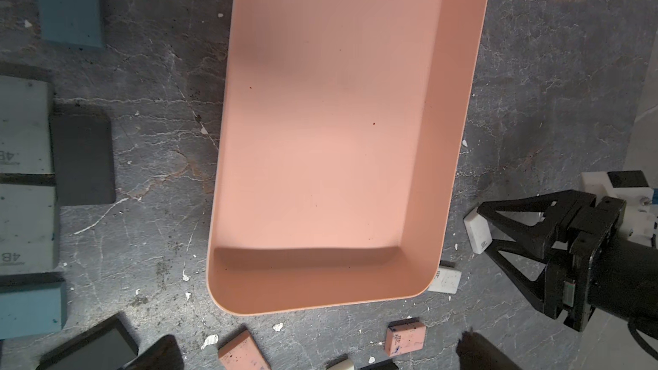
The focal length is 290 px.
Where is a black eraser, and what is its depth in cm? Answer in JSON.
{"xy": [99, 351], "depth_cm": 16.9}
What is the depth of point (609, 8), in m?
0.37
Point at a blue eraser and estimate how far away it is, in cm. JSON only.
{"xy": [1, 312], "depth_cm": 14.7}
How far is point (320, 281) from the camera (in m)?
0.22
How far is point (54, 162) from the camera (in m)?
0.15
